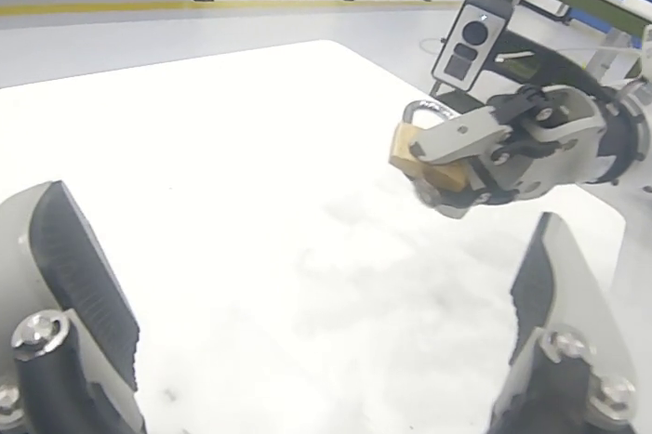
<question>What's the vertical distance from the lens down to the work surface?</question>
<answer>around 277 mm</answer>
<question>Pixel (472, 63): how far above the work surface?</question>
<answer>around 190 mm</answer>
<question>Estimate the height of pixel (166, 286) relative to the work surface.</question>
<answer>around 0 mm</answer>
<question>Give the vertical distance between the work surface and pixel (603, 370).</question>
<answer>around 221 mm</answer>
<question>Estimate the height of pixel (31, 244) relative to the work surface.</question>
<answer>around 200 mm</answer>
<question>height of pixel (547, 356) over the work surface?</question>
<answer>around 221 mm</answer>
